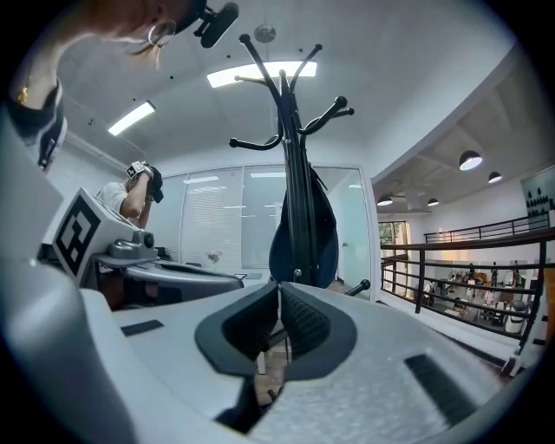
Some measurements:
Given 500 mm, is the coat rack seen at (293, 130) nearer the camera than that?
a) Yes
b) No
a)

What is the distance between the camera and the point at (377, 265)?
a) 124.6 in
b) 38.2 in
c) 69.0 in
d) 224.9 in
c)

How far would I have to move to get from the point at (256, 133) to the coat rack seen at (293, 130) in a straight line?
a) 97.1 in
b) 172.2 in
a)

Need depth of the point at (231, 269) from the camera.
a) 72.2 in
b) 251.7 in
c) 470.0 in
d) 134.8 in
a)

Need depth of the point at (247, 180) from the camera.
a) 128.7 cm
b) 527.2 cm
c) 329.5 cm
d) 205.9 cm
d)

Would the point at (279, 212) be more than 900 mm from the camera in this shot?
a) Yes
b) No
a)

